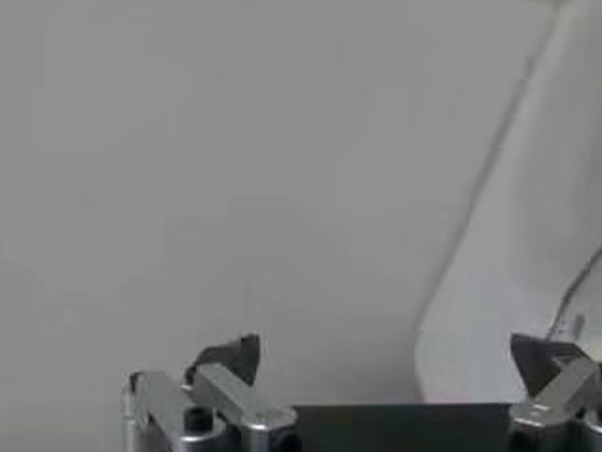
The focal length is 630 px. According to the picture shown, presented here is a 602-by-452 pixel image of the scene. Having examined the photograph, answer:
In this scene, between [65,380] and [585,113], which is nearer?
[585,113]

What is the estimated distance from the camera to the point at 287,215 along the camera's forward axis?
70.6 cm

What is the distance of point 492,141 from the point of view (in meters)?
0.67

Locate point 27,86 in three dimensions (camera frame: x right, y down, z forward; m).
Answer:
(-0.282, -0.145, 0.664)

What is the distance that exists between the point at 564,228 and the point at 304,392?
41.4cm

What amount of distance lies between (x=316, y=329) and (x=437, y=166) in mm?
242

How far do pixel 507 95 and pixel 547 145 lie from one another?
4.69 inches

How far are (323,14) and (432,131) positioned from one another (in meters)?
0.17

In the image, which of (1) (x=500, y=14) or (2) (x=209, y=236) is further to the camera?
(2) (x=209, y=236)

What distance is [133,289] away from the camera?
741 millimetres

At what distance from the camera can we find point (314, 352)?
0.77 m

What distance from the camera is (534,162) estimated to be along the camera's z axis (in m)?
0.58

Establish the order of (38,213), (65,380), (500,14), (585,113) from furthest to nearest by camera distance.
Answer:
(65,380), (38,213), (500,14), (585,113)

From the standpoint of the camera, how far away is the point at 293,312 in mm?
747

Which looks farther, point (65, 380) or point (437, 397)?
point (65, 380)

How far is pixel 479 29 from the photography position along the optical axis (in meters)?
0.63

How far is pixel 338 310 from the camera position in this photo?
2.446 ft

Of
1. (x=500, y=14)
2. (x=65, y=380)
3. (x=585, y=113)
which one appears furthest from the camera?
(x=65, y=380)

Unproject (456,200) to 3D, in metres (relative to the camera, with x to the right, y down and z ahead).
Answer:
(0.178, -0.029, 0.696)

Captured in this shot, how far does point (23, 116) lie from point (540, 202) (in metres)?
0.53

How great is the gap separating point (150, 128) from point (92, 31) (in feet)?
0.37

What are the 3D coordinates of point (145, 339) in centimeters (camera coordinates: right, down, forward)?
(-18.2, 13.3, 76.3)

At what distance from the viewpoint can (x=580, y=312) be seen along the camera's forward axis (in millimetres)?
429
